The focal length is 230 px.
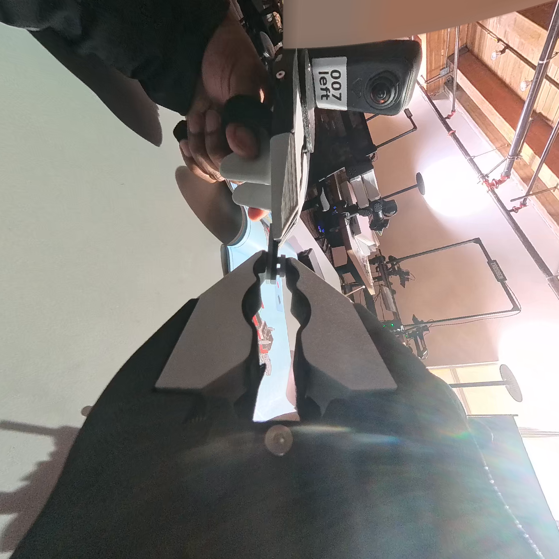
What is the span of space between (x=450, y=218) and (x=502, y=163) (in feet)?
3.18

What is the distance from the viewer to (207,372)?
0.07 meters

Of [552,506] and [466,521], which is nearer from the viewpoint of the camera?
[466,521]

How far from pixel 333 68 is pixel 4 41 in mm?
211

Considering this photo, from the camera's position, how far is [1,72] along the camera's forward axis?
13.1 centimetres

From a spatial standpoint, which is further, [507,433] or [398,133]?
[398,133]

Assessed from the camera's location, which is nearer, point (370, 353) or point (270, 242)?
point (370, 353)

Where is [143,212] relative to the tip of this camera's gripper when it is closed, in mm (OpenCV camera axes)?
(-107, -38, 34)

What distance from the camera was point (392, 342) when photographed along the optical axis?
8.0 cm

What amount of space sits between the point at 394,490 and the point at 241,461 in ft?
0.10

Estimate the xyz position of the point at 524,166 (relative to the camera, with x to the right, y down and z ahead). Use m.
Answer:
(3.688, -1.698, 3.531)

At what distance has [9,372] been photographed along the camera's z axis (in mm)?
105

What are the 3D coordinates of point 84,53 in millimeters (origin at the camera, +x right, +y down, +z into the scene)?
(-138, -160, 166)

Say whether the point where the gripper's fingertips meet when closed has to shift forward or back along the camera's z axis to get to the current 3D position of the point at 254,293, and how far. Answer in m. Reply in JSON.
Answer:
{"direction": "back", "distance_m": 0.050}

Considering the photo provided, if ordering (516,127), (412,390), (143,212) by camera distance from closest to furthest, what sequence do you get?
(412,390) < (143,212) < (516,127)

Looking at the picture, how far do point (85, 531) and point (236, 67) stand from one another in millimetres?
237

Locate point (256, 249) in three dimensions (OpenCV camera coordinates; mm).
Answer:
(-28, -37, 287)

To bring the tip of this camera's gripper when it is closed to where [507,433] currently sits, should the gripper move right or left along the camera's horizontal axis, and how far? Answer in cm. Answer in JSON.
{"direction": "right", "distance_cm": 247.1}

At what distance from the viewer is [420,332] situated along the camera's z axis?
2.84 metres

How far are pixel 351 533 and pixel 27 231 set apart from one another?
7.05 inches

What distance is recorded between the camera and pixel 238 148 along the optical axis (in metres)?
0.16

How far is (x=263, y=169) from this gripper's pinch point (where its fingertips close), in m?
0.06

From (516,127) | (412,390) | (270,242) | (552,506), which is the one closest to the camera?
(412,390)

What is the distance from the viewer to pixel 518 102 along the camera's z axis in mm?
3489

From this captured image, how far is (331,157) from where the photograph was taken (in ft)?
4.03

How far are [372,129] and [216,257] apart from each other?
535.8cm

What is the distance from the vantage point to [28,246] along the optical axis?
121mm
